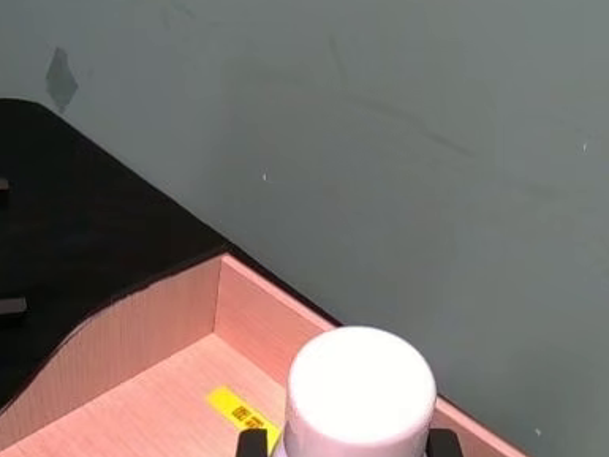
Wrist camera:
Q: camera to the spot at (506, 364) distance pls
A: About 42.7 cm from the camera.
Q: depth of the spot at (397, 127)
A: I'd say 43.2 cm.
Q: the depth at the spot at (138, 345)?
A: It's about 31.0 cm away.
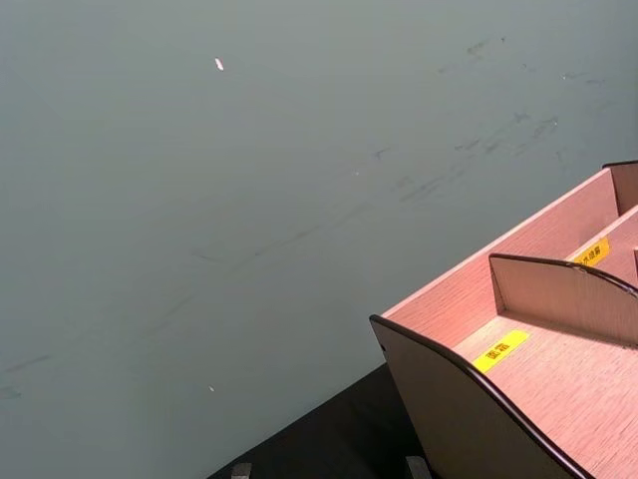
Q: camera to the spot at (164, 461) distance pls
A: About 38.4 cm from the camera.
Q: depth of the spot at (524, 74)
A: I'd say 44.8 cm.
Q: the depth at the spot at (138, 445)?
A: It's about 37.4 cm away.
